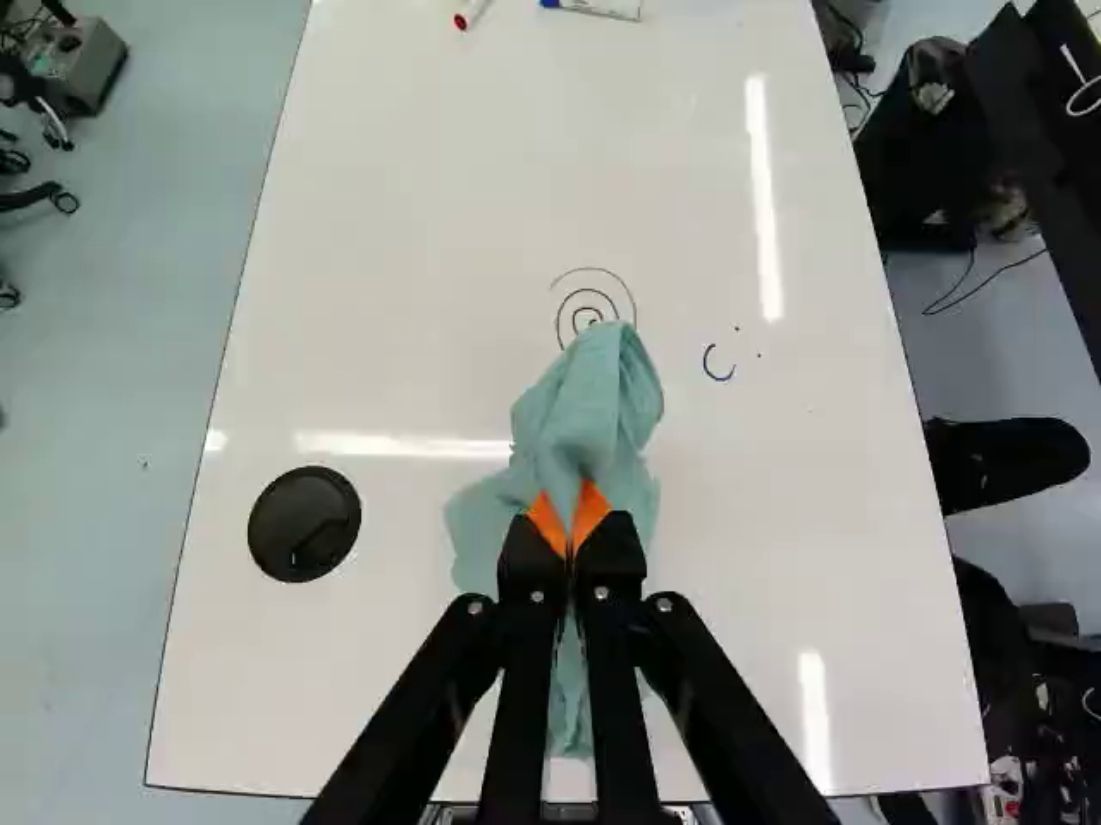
Looking at the picture, what's the actual width of the round black cover?
(1) 4 centimetres
(2) 2 centimetres
(3) 9 centimetres
3
Give me the range from the camera to the black spiral drawing.
(1) 22 centimetres
(2) 37 centimetres
2
Between the crumpled green towel and the white table, which is further from where the shot was taken?
(1) the white table
(2) the crumpled green towel
1
